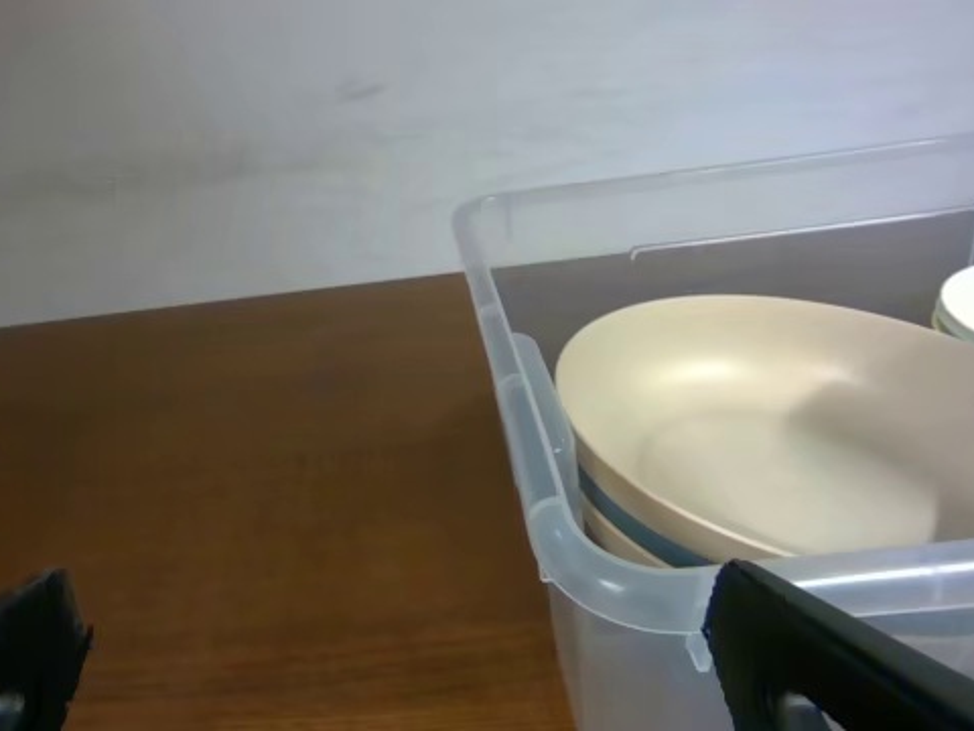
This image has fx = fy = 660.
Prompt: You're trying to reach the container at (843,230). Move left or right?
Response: right

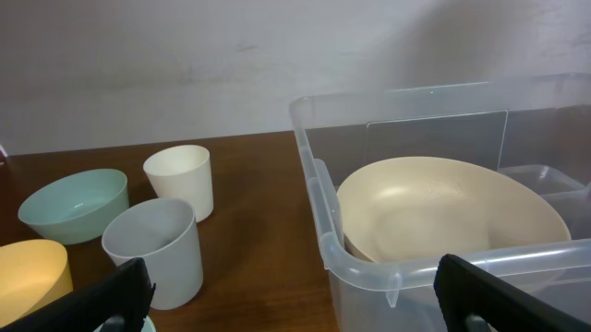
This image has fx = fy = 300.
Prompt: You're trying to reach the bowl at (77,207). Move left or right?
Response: left

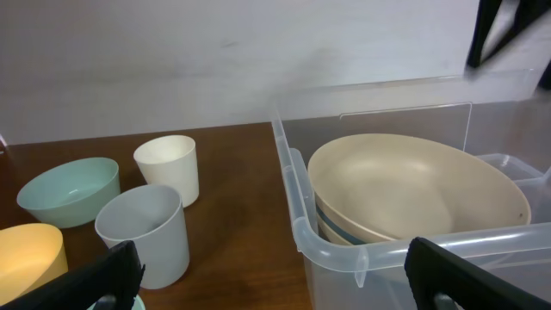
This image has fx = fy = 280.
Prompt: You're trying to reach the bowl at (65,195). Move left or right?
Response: left

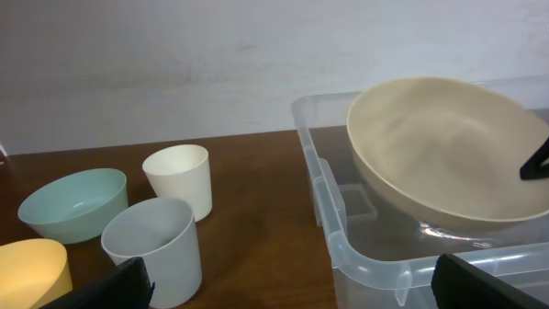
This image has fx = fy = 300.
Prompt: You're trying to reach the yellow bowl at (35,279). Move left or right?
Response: left

